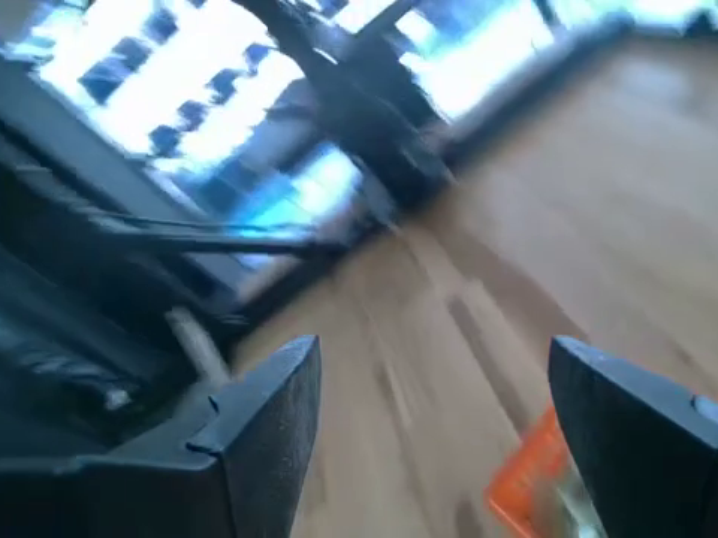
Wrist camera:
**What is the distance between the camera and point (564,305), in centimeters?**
Around 39.8 centimeters.

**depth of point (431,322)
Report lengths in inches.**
The depth is 19.4 inches.

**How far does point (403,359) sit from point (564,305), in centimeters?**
Somewhere around 16.6 centimeters.

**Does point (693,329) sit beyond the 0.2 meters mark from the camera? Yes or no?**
yes

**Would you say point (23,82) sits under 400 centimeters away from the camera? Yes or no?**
yes

